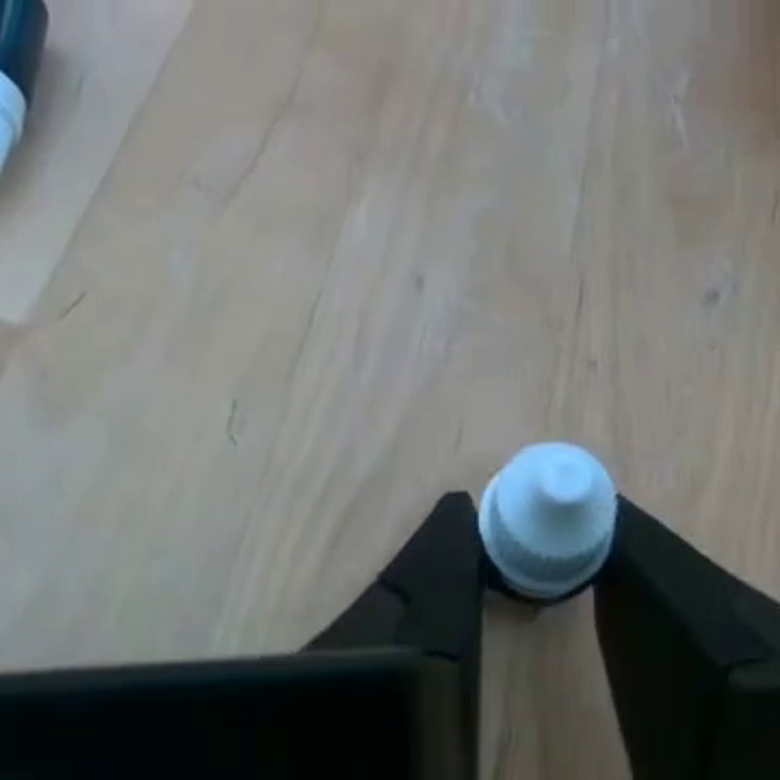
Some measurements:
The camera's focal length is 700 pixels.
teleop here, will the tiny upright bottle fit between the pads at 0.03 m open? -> yes
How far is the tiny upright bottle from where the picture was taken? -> Looks like 0.081 m.
